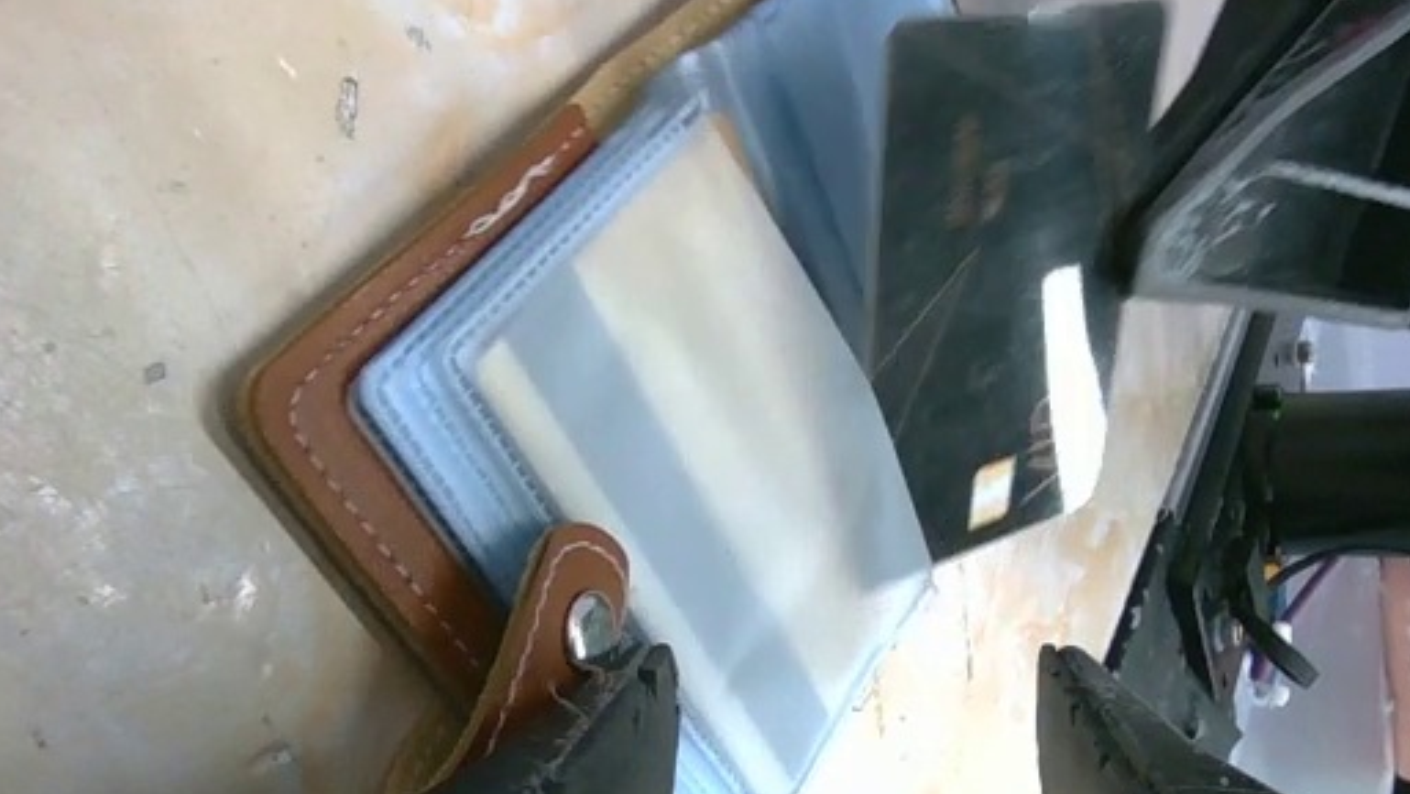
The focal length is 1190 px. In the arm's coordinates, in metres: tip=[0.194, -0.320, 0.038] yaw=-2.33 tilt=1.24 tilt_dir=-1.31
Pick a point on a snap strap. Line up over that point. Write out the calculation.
Snap strap: pixel (559, 616)
Spot straight below the gripper: (728, 668)
Gap right in the picture: about -0.033 m
Gap up in the picture: about 0.007 m
Picture right, in the arm's axes = (cos(yaw), sin(yaw)) = (cos(-2.33), sin(-2.33)) = (-0.688, -0.725)
Picture up, in the arm's axes = (-sin(yaw), cos(yaw)) = (0.725, -0.688)
Move = gap right * picture right + gap up * picture up = -0.033 * (-0.688, -0.725) + 0.007 * (0.725, -0.688) = (0.028, 0.019) m
Goal = tip + move = (0.194, -0.320) + (0.028, 0.019) = (0.222, -0.301) m
Length of the move = sqrt(0.028^2 + 0.019^2) = 0.034 m
Lined up to begin with (within 0.02 m)? 0.034 >= 0.02, so no
